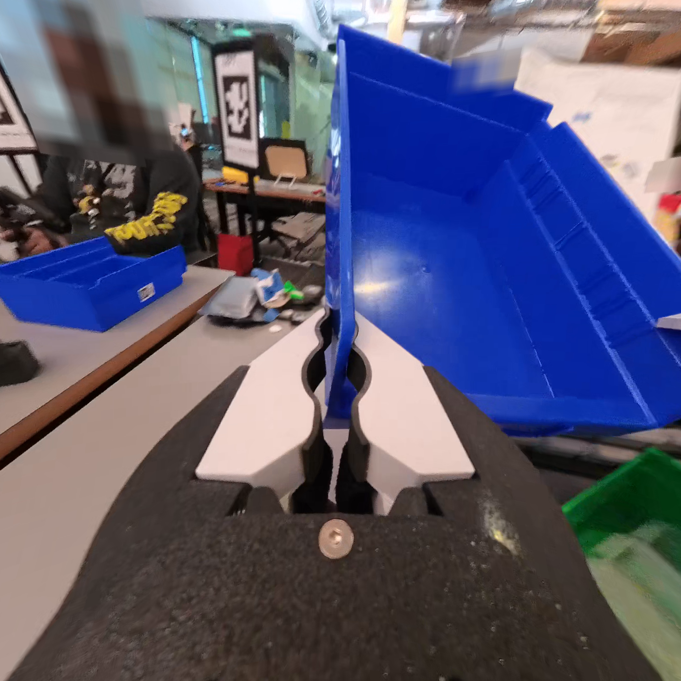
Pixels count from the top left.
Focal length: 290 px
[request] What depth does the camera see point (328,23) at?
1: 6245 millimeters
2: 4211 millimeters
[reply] 2
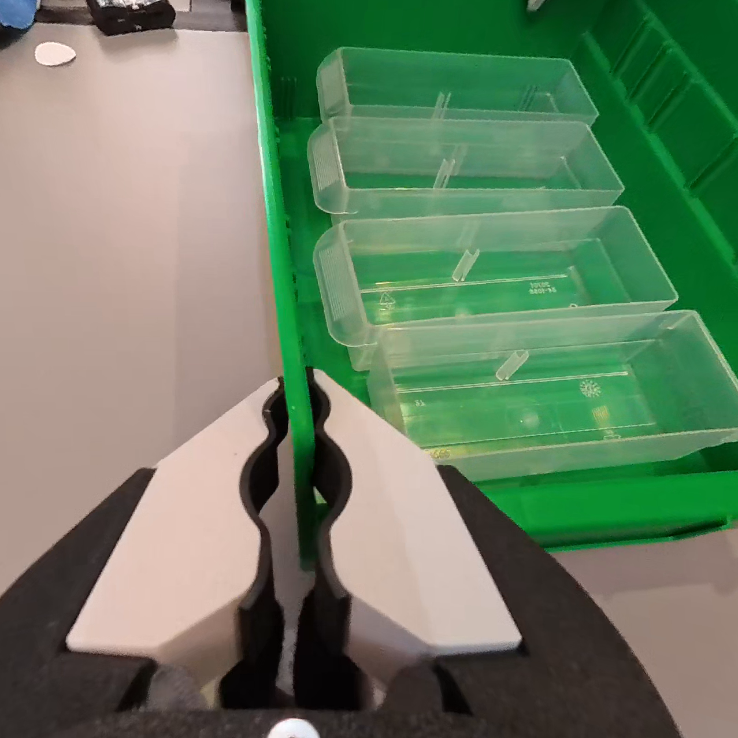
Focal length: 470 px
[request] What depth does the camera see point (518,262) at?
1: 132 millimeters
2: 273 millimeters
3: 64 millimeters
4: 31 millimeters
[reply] 2
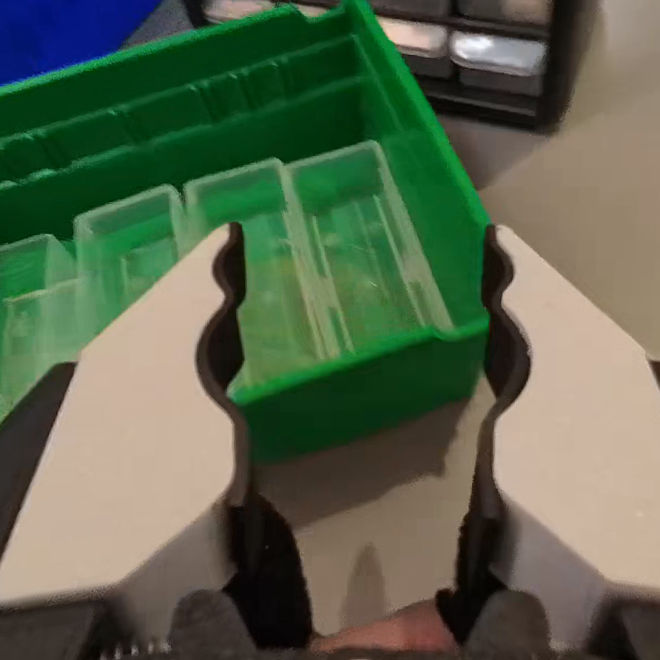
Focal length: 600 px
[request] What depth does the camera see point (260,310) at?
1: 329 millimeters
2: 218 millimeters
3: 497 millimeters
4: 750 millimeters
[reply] 1
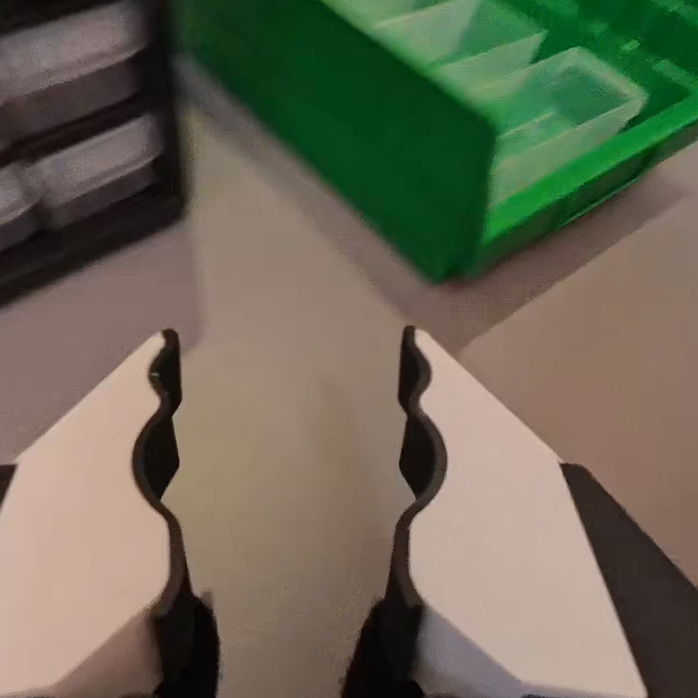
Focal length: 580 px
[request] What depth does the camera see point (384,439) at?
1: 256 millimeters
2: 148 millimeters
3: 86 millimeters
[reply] 1
